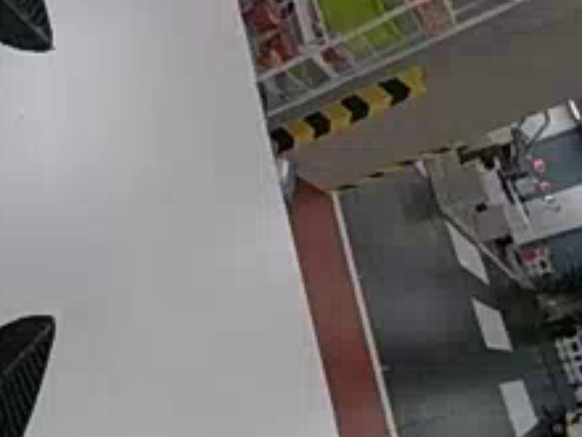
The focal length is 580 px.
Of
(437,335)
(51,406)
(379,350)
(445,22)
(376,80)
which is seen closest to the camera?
(51,406)

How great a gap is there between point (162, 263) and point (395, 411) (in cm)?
302.9

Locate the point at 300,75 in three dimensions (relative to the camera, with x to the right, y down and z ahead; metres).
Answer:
(0.034, -0.542, 2.149)

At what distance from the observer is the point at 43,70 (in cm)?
37.5

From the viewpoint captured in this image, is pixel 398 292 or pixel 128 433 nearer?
pixel 128 433

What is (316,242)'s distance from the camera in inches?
121.68

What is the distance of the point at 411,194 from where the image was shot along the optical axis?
18.511ft

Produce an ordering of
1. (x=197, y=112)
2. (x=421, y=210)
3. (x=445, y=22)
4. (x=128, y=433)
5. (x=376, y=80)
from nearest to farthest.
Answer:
(x=128, y=433)
(x=197, y=112)
(x=445, y=22)
(x=376, y=80)
(x=421, y=210)

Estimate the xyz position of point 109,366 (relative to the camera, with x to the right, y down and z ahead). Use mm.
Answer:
(-109, 88, 347)

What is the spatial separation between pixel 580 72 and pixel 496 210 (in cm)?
652.6

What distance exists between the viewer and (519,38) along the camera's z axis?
7.403 ft

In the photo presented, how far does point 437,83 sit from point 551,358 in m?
9.36

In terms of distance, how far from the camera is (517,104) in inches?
108.91

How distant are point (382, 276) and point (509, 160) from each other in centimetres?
675.3

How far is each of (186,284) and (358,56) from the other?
5.359ft

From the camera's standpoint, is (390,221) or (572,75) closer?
(572,75)

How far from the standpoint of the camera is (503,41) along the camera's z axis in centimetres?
224.7

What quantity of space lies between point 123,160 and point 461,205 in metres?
7.11

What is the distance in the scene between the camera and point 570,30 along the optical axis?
2272 mm

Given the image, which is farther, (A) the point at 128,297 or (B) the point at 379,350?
(B) the point at 379,350

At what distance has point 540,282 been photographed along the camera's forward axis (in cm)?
1050.4

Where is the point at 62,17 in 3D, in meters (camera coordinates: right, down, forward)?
(-0.169, -0.148, 0.409)

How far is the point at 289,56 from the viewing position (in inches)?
78.61
